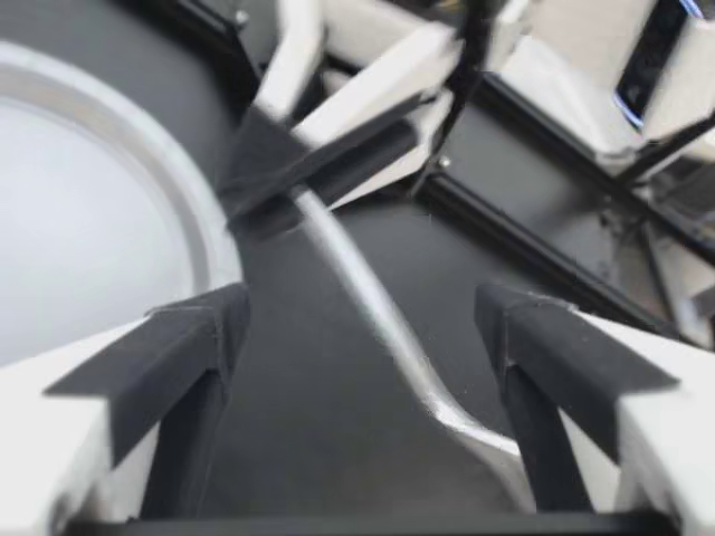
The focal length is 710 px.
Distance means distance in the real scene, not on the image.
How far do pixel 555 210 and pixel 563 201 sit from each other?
0.020 m

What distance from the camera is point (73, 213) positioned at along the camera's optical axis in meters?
0.386

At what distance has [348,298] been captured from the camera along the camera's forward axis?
1.540 ft

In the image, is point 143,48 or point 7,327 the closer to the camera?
point 7,327

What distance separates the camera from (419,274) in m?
0.515

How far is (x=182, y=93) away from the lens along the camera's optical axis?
465 mm

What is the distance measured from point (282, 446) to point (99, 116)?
21.6 centimetres

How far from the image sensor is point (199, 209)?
41.6cm

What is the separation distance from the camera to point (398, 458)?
0.435m

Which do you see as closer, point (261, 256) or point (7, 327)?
point (7, 327)

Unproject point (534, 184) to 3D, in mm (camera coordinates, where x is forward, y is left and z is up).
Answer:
(637, -138, 71)

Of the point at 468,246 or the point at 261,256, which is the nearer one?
the point at 261,256

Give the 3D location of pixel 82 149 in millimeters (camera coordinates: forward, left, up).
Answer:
(406, 170, 66)

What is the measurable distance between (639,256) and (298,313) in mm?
380

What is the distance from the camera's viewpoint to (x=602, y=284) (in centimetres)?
60.1

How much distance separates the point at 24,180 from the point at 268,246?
144 mm

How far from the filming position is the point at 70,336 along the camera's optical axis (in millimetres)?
357

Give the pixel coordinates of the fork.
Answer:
[380, 314]
